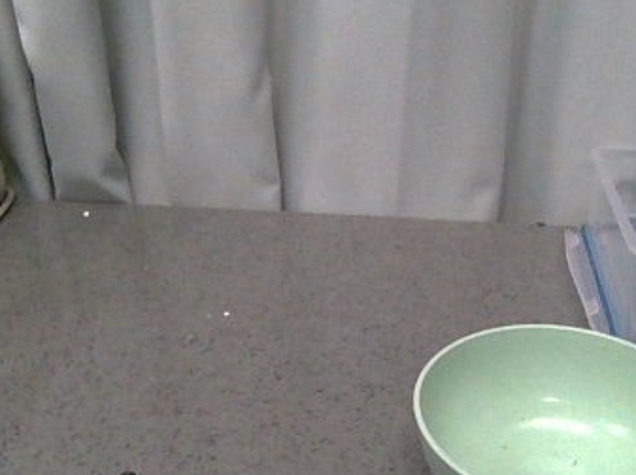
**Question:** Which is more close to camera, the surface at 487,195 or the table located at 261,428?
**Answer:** The nearer one is the table located at 261,428.

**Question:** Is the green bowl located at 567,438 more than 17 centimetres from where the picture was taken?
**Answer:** yes

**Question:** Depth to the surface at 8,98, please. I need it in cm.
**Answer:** Looks like 68.4 centimetres.

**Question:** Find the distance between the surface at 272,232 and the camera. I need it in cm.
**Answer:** 64.5 centimetres or so.

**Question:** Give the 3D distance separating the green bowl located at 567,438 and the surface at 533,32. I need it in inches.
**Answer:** It's about 13.7 inches.

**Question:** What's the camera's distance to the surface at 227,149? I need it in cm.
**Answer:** Looks like 66.7 centimetres.

